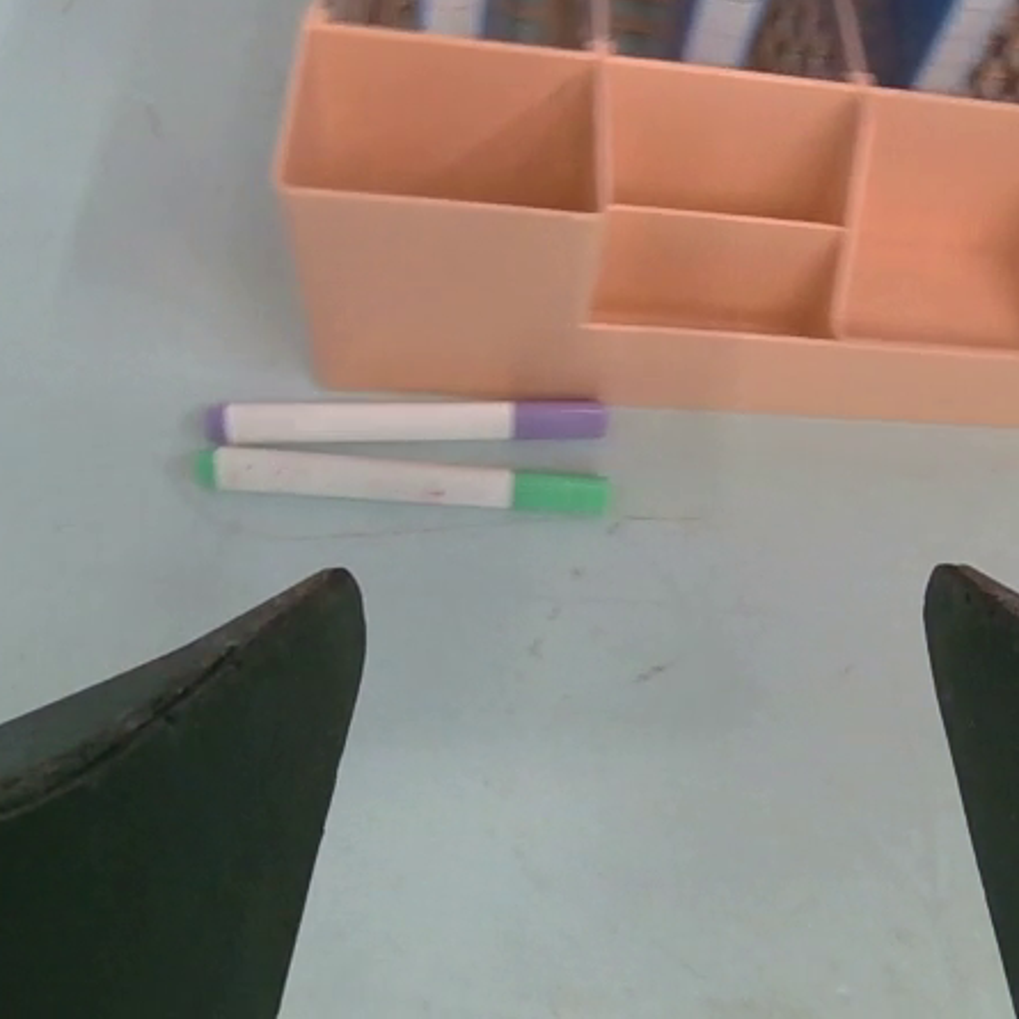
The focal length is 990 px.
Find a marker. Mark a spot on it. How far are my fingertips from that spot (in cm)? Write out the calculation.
Where the fingertips would meet: at (638, 591), depth ≈ 14.9 cm
Marker: at (234, 468), depth ≈ 28.7 cm
Forward = object depth − fingertip depth = 28.7 − 14.9 = 13.8 cm
Right of the fingertips ≈ -11.9 cm
Down from the fingertips ≈ -1.9 cm
Straight-line distance = √(forward² + right² + down²) = √(13.8² + (-11.9)² + (-1.9)²) = 18.3 cm
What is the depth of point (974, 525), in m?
0.34
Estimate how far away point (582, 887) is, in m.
0.26
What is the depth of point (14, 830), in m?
0.07
